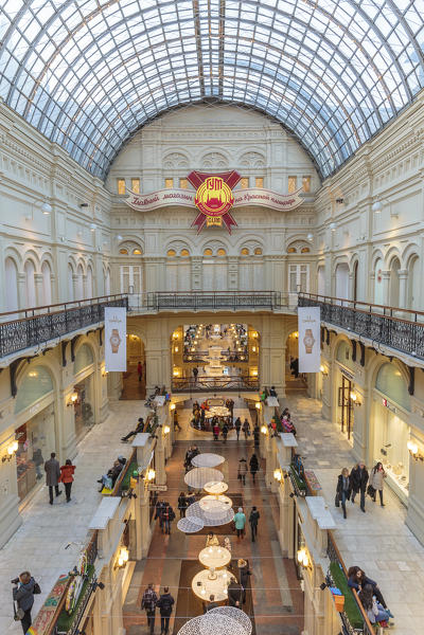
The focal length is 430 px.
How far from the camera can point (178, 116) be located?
27.4 metres

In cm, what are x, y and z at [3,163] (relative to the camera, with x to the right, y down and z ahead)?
(-658, -487, 1355)

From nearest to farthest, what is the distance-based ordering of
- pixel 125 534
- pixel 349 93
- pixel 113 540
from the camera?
pixel 113 540
pixel 125 534
pixel 349 93

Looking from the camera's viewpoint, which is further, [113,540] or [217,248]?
[217,248]

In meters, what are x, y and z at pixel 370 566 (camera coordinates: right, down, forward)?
(3.67, 5.78, 9.93)

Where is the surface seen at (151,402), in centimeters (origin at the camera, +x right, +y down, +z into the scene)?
(-323, 452, 2275)

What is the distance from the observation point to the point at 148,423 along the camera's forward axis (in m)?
18.4

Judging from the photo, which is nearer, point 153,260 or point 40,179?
point 40,179

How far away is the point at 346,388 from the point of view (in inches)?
761

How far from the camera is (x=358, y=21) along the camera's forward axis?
16391mm

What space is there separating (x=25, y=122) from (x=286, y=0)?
491 inches

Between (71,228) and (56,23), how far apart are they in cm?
789

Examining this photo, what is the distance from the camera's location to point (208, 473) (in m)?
16.2

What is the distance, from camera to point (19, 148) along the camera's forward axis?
1448 cm

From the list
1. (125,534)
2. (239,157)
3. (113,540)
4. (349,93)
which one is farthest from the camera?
(239,157)

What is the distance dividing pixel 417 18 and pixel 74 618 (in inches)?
719

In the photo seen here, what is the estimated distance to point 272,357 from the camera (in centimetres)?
2680

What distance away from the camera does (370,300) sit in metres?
17.3

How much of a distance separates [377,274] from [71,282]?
43.2 ft

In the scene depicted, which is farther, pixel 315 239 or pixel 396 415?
pixel 315 239

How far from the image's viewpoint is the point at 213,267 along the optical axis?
27.9 metres

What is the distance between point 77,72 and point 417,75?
47.5ft

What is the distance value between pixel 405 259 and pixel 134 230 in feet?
59.1
